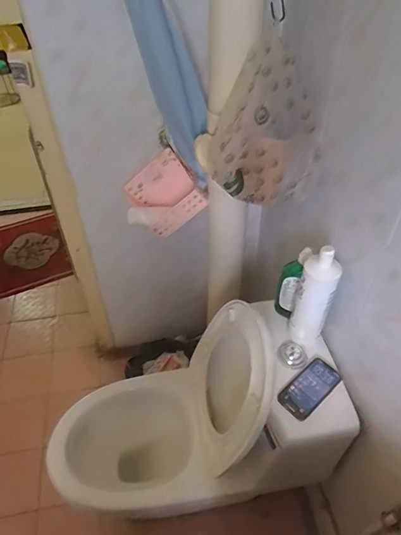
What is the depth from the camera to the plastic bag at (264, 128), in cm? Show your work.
Edge pixels: (291, 54), (228, 194)
Physical size across the view ≈ 31.3 cm
Size in the image = √((291 − 228)² + (194 − 54)²) = 154 px
Focal length ≈ 400 px
Depth = focal length × physical size ÷ size in the image = 400 × 31.3 ÷ 154 = 81.3 cm
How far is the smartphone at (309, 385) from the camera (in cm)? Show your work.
Edge pixels: (330, 365), (287, 410)
Physical size across the view ≈ 13.2 cm
Size in the image = √((330 − 287)² + (410 − 365)²) = 62 px
Depth = focal length × physical size ÷ size in the image = 400 × 13.2 ÷ 62 = 85.2 cm
